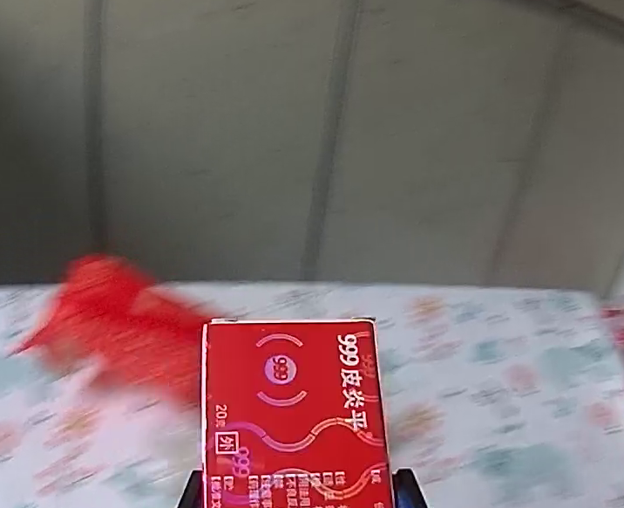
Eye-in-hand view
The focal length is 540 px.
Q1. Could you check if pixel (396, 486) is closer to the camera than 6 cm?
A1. No

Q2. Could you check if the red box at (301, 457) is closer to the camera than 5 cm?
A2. No

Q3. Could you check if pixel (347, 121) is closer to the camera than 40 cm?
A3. No

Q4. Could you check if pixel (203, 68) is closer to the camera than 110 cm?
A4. Yes

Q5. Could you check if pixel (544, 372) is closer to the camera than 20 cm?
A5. No

